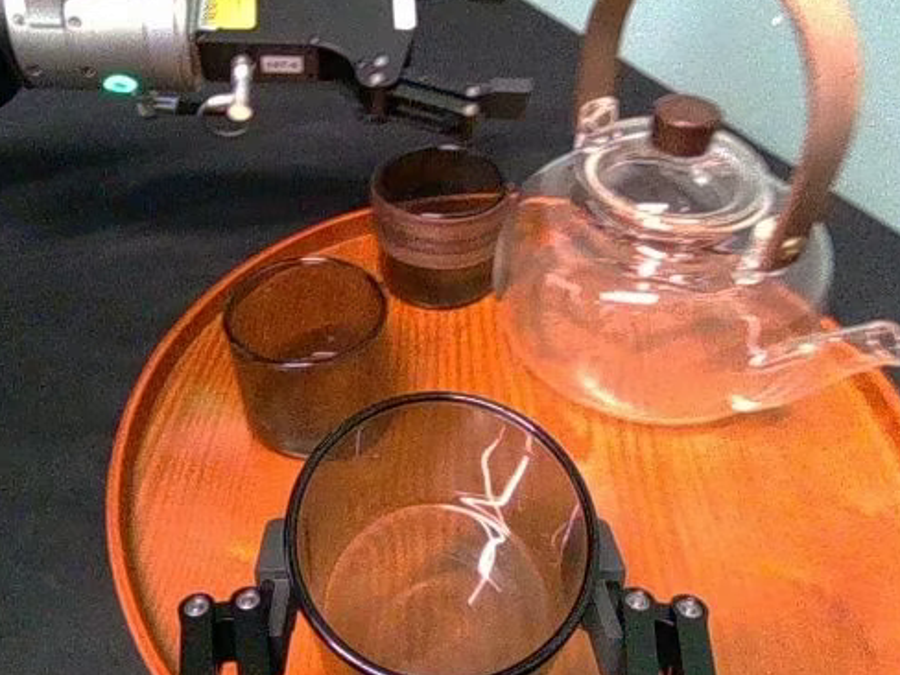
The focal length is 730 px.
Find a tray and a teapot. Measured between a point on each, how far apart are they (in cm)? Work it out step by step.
Tray: at (806, 517), depth ≈ 28.1 cm
Teapot: at (663, 272), depth ≈ 28.2 cm
Difference in the image plane ≈ 11.1 cm
Depth difference = 28.2 - 28.1 = 0.1 cm
Straight-line distance = sqrt(difference in the image plane^2 + depth difference^2) = sqrt(11.1^2 + 0.1^2) = 11.1 cm
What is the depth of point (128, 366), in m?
0.355
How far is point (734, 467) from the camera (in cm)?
29.9
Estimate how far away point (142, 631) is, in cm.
24.2
